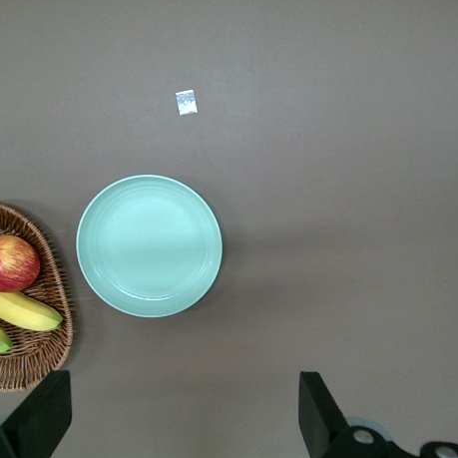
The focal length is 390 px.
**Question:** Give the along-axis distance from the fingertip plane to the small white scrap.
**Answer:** Approx. 14.5 inches.

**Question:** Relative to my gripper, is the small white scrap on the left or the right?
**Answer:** Left.

